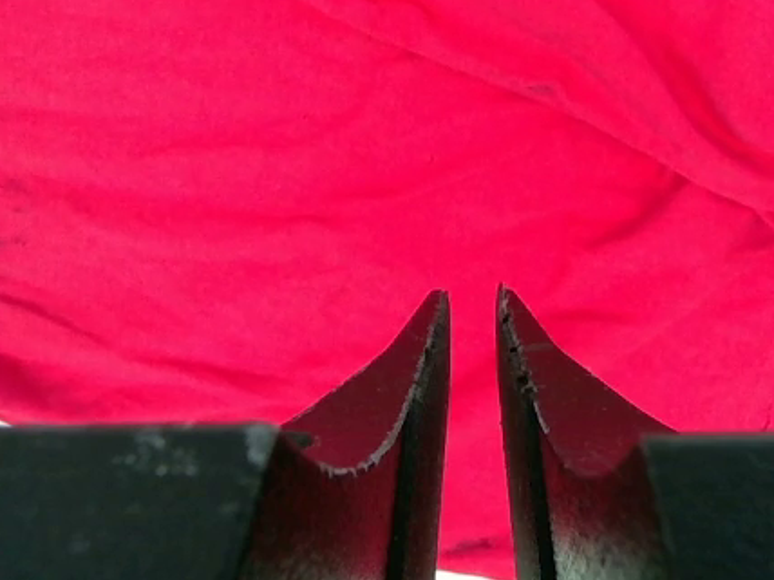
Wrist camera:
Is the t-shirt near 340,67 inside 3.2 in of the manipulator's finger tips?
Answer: no
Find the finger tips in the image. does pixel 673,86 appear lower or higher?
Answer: higher
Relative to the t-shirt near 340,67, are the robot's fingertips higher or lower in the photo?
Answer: lower
